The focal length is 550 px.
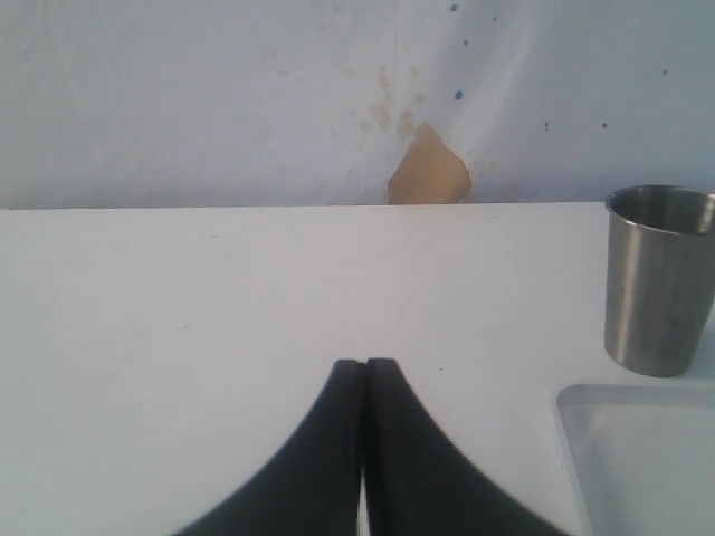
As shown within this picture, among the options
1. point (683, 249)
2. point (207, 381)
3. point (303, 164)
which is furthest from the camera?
point (303, 164)

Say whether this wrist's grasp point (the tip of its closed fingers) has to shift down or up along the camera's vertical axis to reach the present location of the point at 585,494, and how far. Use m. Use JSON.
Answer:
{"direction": "down", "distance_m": 0.113}

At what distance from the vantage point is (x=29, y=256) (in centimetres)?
64.1

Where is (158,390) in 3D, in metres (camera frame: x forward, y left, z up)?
(0.419, 0.150, -0.111)

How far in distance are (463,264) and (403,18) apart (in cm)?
30.7

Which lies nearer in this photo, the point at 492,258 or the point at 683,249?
the point at 683,249

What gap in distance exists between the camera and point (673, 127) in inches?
27.30

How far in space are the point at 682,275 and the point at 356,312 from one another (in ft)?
0.851

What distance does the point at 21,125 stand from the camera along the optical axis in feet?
2.441

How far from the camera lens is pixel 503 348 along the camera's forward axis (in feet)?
1.476

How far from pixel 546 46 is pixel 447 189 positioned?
0.211 meters

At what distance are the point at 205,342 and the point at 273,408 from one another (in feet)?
0.357

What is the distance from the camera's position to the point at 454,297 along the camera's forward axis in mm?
524

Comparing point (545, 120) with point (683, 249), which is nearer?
point (683, 249)

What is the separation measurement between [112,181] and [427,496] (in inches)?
31.39

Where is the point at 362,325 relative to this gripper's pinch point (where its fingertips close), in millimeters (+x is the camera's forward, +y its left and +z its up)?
(367, -4, -41)

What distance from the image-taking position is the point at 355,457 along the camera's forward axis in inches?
3.15

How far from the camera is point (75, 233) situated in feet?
2.276

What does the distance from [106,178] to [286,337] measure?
0.449 meters

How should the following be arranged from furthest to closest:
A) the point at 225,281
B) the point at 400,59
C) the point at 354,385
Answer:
the point at 400,59 > the point at 225,281 > the point at 354,385

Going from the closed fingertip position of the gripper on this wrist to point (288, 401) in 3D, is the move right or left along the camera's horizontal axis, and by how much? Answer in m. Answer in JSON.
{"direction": "left", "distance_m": 0.051}

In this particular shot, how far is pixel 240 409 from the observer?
39.6 centimetres

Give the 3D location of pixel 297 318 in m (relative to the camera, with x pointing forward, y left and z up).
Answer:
(0.500, 0.053, -0.069)

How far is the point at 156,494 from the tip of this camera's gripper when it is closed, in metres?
0.273

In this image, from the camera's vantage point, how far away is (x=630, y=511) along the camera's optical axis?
0.309 meters

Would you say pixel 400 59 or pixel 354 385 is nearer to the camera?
pixel 354 385

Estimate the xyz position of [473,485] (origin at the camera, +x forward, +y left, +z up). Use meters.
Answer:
(0.071, -0.015, -0.031)
